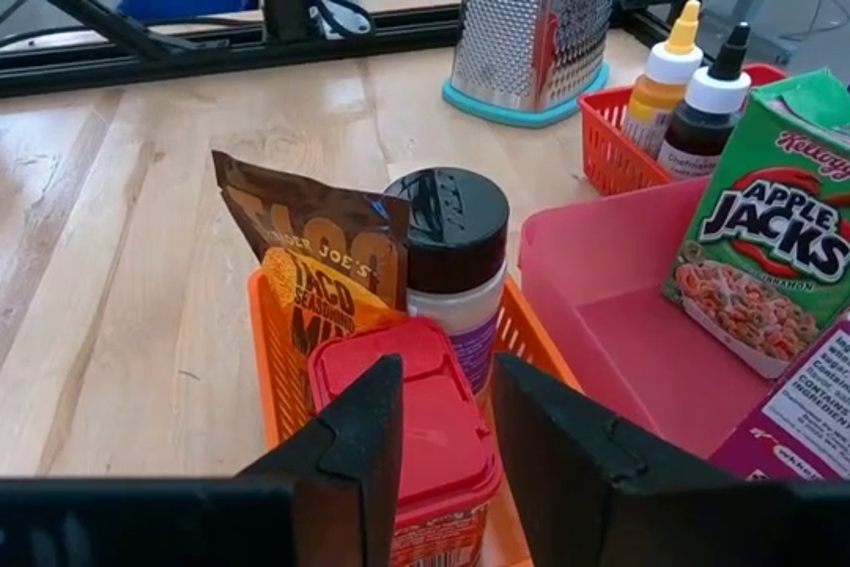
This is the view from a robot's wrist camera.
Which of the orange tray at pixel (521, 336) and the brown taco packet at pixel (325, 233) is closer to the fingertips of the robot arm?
brown taco packet

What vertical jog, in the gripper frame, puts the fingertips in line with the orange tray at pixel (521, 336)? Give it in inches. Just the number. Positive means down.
1.6

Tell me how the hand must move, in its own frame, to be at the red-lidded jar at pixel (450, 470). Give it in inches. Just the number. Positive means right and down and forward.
[0.2, 1.6, 0.6]

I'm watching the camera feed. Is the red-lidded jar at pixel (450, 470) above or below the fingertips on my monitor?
below

